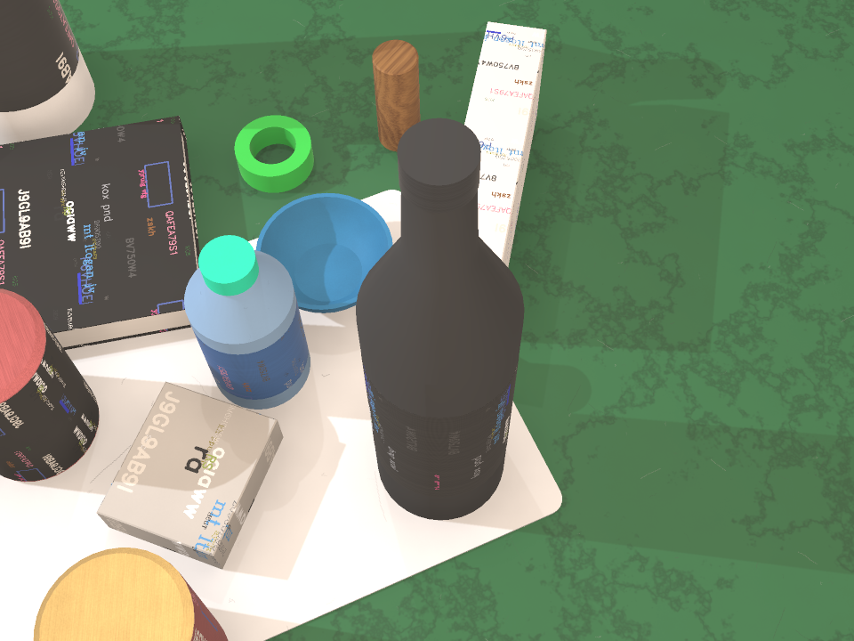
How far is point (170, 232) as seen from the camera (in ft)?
2.31

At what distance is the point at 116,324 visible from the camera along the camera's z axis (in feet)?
2.22

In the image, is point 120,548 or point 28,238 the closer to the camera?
point 120,548

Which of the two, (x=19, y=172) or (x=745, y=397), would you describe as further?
(x=19, y=172)

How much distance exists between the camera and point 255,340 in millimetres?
592

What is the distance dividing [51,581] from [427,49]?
0.45 meters

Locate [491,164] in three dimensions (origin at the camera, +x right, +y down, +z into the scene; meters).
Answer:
(0.039, -0.093, 0.648)

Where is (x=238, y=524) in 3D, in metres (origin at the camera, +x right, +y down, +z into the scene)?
(-0.108, 0.118, 0.624)

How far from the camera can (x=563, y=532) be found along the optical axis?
63.0 cm

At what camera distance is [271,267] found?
599 millimetres

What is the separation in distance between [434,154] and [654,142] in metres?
0.41

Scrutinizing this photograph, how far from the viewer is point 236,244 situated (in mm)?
576

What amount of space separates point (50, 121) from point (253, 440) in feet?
0.96

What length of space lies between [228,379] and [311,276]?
4.13 inches

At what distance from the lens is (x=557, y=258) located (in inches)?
28.31

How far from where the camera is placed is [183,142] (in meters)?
0.77

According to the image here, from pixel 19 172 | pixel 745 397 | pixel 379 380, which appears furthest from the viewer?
pixel 19 172
